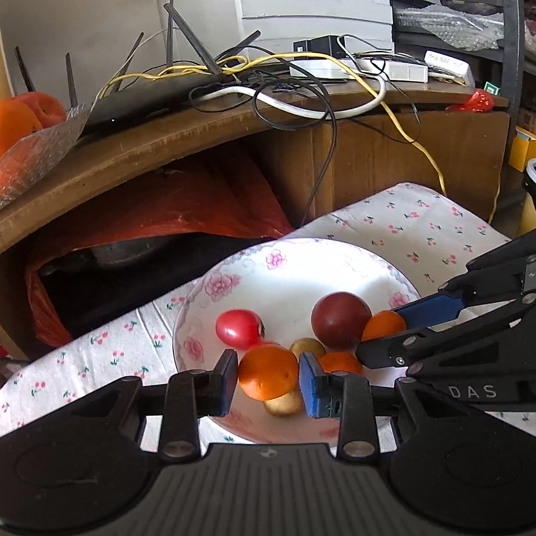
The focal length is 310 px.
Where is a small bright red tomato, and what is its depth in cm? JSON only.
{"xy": [239, 328], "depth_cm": 21.0}
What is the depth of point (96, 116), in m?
0.273
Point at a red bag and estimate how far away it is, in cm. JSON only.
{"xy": [214, 192], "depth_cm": 36.2}
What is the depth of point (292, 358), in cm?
15.1
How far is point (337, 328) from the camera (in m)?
0.190
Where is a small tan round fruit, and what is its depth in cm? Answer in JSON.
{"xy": [290, 404], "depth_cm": 17.0}
